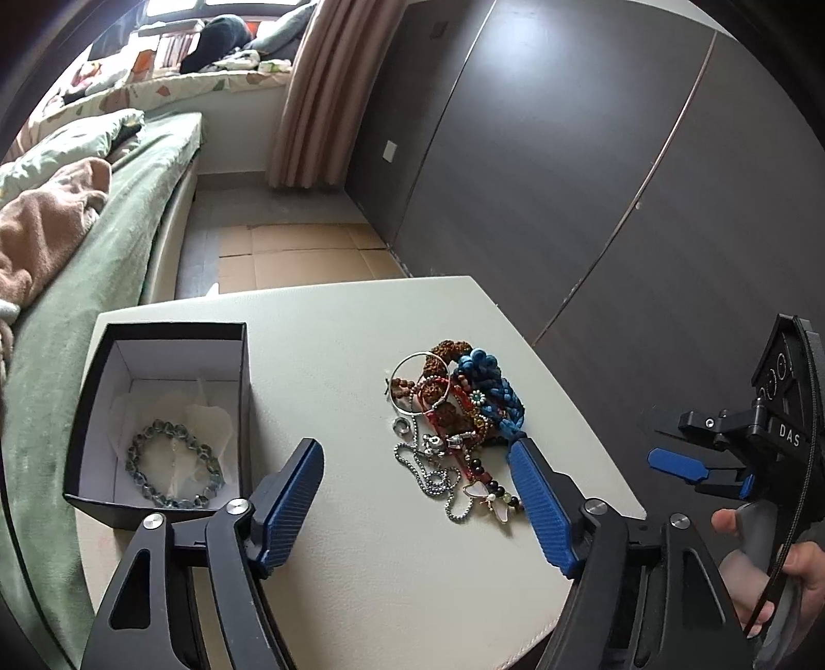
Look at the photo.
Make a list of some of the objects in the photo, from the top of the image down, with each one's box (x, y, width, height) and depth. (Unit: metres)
- blue braided bracelet: [452, 348, 73, 91], 0.257 m
- silver bead chain: [394, 417, 79, 106], 0.209 m

